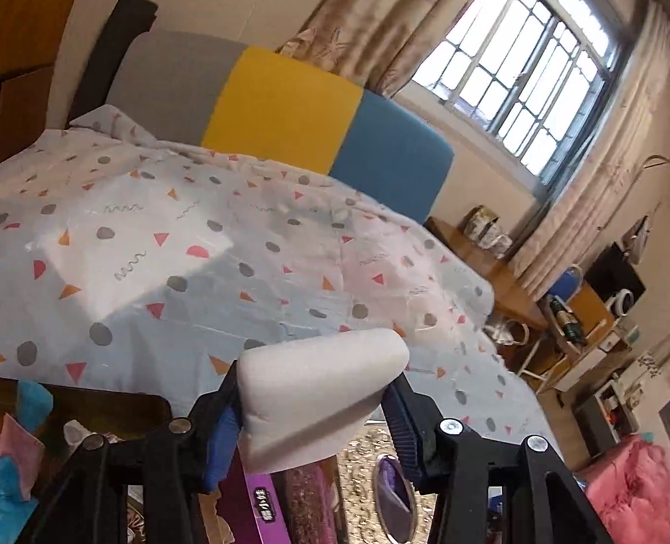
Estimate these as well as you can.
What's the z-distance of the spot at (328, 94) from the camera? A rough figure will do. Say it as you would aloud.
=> Seven hundred eighty millimetres.
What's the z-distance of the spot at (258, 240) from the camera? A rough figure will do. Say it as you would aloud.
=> Five hundred ninety-three millimetres.
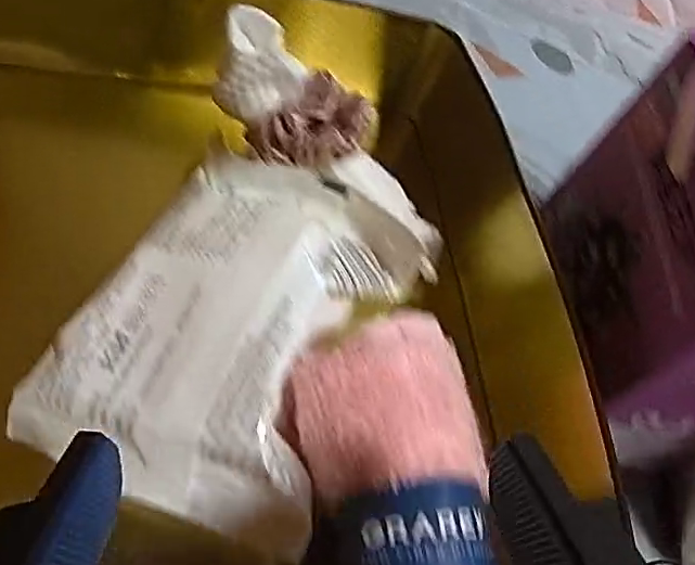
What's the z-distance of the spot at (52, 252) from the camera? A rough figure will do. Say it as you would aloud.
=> Two hundred two millimetres.
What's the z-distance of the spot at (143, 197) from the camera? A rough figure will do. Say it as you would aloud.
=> Two hundred twenty-five millimetres.
